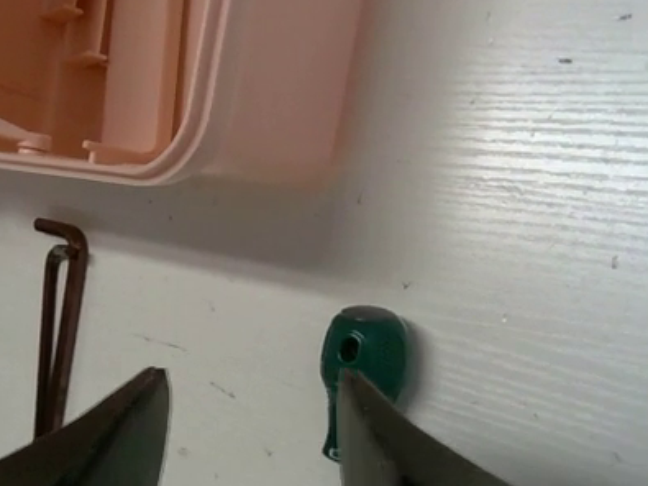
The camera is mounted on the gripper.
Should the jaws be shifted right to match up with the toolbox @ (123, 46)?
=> No.
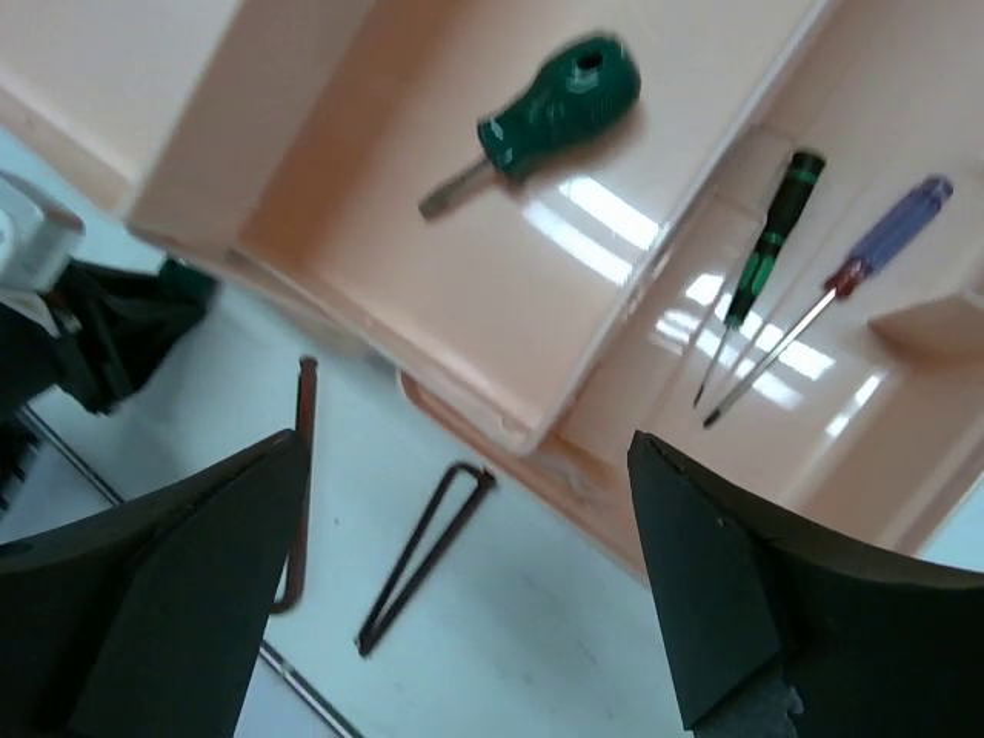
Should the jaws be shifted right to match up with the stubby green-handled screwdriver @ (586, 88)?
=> Yes.
